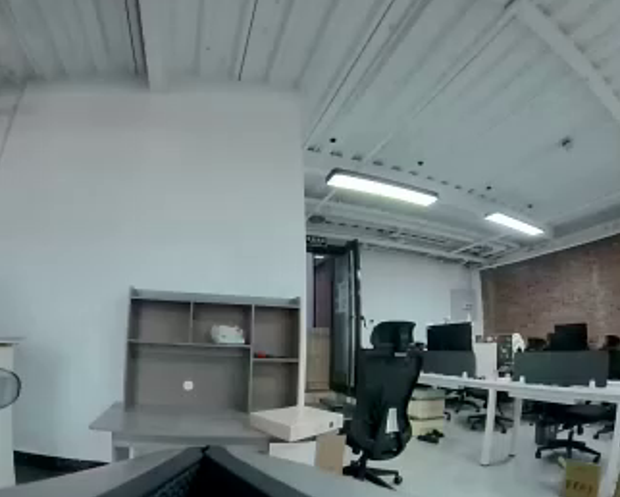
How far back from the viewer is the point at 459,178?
341.9 cm

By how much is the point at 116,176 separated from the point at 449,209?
156.26 inches

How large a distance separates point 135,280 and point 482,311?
603.3 cm

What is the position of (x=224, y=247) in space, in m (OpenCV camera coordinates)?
(-0.458, -0.014, 1.557)

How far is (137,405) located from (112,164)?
1372 millimetres

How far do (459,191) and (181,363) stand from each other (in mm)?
3633

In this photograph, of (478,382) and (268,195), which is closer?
(268,195)

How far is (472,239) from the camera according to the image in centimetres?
468.6

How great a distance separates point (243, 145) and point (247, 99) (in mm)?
404

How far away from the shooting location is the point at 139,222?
4.623ft

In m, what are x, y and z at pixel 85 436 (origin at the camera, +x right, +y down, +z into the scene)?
(-1.068, 0.927, 0.962)

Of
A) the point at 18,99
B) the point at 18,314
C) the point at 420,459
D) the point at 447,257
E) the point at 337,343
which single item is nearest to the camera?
the point at 18,314

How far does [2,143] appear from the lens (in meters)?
1.193

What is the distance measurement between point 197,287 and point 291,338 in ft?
1.882

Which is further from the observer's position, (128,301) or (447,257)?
(447,257)

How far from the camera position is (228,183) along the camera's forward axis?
1.682 m

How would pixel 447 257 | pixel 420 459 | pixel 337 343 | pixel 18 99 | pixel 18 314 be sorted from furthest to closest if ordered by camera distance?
pixel 447 257 > pixel 337 343 > pixel 420 459 > pixel 18 99 > pixel 18 314

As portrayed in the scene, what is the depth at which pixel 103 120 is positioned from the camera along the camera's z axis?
1.502 metres

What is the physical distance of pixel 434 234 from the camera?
4.875m

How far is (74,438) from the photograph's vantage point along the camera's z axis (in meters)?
0.931

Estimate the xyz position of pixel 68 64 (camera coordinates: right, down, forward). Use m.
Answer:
(-1.495, -1.379, 1.445)

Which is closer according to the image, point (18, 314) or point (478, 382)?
point (18, 314)

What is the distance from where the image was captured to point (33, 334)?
1000 millimetres
